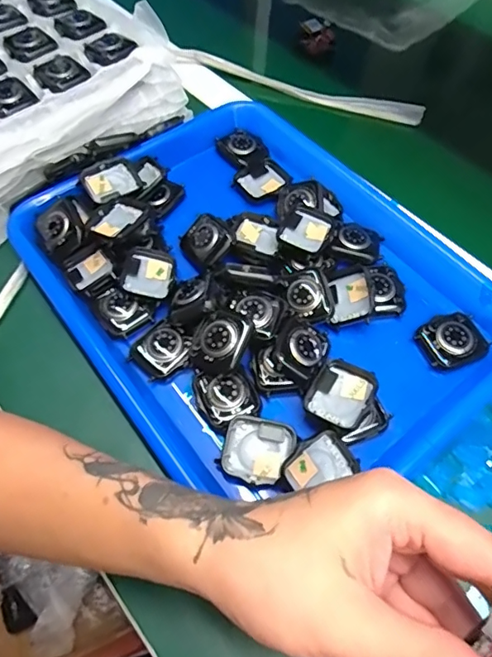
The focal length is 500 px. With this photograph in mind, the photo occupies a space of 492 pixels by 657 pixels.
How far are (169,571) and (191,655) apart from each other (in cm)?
8.0

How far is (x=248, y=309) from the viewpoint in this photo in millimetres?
343

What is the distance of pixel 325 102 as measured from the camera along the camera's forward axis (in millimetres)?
492

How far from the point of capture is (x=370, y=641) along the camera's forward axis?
186 mm

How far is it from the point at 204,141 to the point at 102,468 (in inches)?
12.25

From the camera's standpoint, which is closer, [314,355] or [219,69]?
[314,355]

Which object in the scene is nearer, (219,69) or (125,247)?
(125,247)

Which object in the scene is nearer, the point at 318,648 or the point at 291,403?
the point at 318,648

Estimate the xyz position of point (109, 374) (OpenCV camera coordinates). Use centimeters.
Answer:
(-9.6, 3.1, 35.4)

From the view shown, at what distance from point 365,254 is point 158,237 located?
0.524ft

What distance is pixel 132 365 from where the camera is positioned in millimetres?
339

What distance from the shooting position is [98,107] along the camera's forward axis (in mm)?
403

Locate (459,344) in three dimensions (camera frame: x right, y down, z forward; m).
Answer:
(0.146, 0.010, 0.336)

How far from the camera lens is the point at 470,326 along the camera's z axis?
1.127ft

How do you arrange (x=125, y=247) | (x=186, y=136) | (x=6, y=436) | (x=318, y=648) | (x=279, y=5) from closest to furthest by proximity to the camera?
(x=318, y=648) → (x=6, y=436) → (x=125, y=247) → (x=186, y=136) → (x=279, y=5)

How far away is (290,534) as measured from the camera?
20.0 cm

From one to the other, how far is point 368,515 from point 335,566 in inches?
0.88

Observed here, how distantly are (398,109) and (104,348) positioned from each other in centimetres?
36.1

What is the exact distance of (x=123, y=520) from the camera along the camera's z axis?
0.752 feet

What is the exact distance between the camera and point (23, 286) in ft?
1.247

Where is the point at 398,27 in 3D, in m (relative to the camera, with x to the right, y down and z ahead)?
(0.250, -0.491, 0.771)

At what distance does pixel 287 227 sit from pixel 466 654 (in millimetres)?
274

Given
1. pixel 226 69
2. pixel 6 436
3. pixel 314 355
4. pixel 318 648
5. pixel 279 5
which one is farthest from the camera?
pixel 279 5
